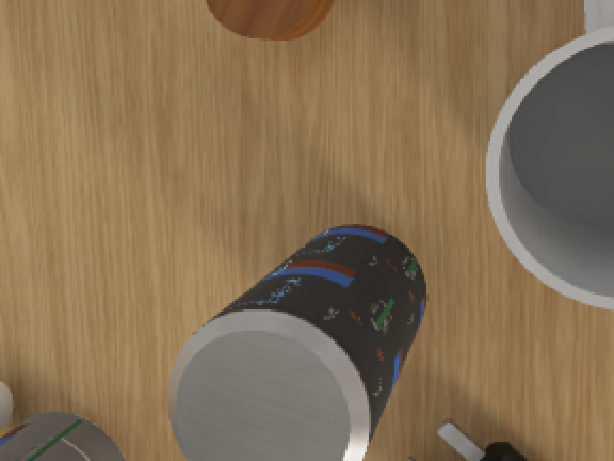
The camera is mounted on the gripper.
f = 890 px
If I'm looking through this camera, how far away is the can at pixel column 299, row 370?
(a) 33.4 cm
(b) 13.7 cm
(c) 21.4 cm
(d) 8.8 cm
(c)
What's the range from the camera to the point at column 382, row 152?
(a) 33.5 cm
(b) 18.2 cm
(a)
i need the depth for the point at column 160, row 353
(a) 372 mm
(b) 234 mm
(a)
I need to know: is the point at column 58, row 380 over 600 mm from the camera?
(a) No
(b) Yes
(a)
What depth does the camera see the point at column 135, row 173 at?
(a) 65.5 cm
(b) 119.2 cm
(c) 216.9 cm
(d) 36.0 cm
(d)
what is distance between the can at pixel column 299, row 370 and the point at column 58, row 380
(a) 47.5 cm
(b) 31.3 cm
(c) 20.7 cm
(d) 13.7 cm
(c)
